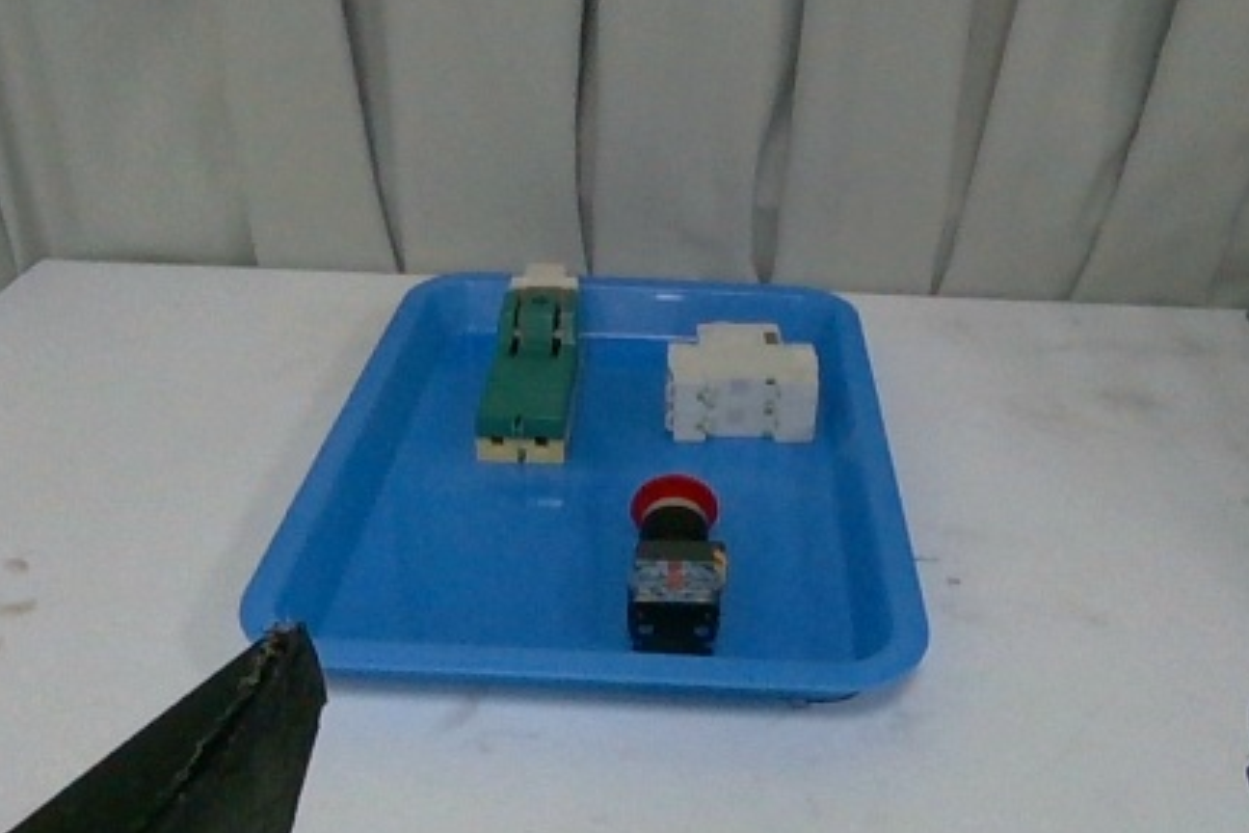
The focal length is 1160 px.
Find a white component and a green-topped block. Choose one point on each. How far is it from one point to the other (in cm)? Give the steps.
White component: pixel (744, 386), depth ≈ 58.5 cm
Green-topped block: pixel (527, 365), depth ≈ 60.9 cm
Difference across the image ≈ 11.3 cm
Depth difference = 60.9 − 58.5 = 2.4 cm
Distance = √(difference across the image² + depth difference²) = √(11.3² + 2.4²) = 11.6 cm
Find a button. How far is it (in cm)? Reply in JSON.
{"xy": [680, 553], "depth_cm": 46.5}
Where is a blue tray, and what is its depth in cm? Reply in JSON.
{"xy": [435, 542], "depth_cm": 53.1}
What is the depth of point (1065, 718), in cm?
44.9
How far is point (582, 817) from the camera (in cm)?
40.4
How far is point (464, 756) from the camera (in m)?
0.43
